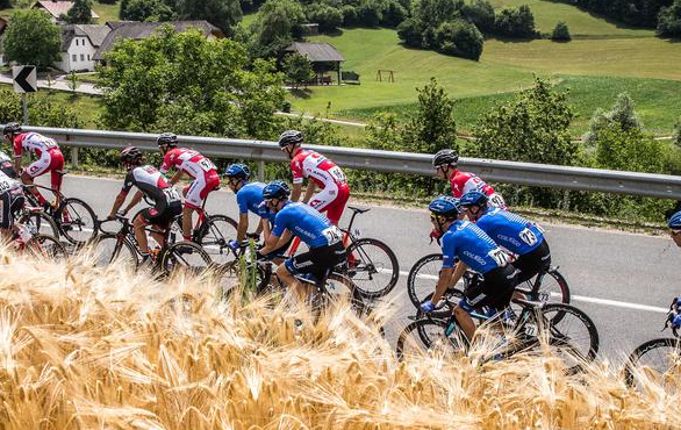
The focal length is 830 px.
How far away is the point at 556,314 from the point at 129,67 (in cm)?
4735

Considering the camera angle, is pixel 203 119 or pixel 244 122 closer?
pixel 203 119

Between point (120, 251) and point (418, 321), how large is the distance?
195 inches

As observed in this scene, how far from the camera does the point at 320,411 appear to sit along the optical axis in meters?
2.79

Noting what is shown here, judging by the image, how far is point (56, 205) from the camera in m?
12.4

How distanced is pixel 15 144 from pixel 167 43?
4580 centimetres

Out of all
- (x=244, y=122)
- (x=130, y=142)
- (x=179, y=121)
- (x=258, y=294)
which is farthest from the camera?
(x=244, y=122)

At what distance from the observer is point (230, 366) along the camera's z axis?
321 cm

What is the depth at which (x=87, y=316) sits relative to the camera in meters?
3.76

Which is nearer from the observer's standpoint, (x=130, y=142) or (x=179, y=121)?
(x=130, y=142)

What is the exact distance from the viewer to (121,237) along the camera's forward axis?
11.1m

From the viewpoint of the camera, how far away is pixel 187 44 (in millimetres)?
56580

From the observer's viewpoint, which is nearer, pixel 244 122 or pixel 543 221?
pixel 543 221

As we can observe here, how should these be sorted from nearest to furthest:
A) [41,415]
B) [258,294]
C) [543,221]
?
[41,415], [258,294], [543,221]

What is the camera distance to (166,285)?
469 centimetres

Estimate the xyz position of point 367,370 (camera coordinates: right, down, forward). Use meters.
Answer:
(0.11, 0.61, 3.24)

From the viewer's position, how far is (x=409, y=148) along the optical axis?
32.6 m

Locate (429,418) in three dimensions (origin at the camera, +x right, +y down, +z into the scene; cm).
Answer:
(28, 65, 260)

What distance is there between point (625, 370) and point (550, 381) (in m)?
1.24

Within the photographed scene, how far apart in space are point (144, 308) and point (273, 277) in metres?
5.58

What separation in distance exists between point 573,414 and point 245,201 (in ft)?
26.4

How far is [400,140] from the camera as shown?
33035mm

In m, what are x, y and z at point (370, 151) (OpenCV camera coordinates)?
(0.57, -1.24, 16.82)
